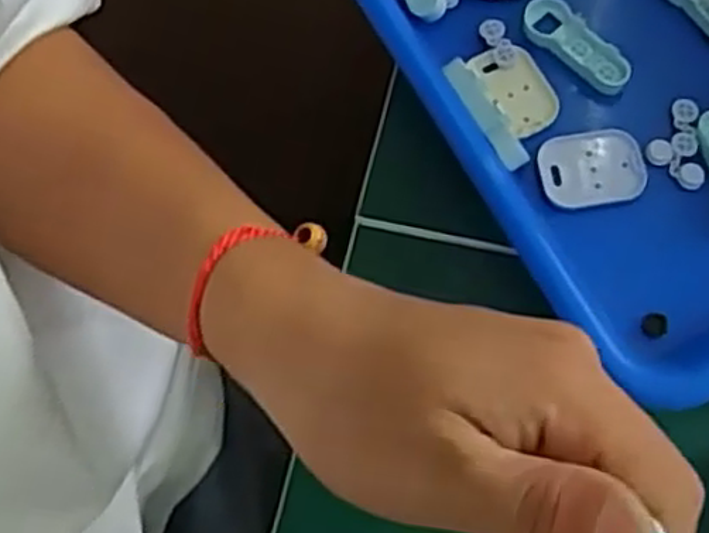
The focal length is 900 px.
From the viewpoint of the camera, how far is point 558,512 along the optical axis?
0.18 metres

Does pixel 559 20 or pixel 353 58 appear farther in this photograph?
pixel 353 58

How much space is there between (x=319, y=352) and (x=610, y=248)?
0.486ft

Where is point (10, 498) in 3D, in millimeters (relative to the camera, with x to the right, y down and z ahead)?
(-100, 67, 286)

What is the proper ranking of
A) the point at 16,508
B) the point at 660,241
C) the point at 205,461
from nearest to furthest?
the point at 16,508 < the point at 660,241 < the point at 205,461

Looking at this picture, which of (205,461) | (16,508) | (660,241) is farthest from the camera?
(205,461)

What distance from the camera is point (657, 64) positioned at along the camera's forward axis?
35.6cm

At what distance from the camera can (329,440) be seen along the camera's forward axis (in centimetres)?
22.1

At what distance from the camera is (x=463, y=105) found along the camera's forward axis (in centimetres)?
33.5

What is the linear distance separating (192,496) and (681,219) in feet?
0.70

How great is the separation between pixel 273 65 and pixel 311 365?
0.985 feet

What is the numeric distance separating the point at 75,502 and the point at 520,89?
0.22m

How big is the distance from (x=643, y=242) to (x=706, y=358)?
0.174 ft

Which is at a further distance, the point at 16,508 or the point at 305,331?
the point at 16,508

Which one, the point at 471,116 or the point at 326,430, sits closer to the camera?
the point at 326,430

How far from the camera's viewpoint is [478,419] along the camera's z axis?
0.20 meters

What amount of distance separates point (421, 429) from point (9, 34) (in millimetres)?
195

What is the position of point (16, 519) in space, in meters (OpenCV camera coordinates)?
(-0.099, 0.074, 0.289)

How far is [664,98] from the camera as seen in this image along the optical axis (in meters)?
0.35

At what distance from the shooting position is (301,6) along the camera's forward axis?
49.5 cm

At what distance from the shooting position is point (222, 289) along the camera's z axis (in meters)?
0.25

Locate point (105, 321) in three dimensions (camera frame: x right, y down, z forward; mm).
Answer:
(-92, 20, 351)

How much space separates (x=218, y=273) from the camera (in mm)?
249
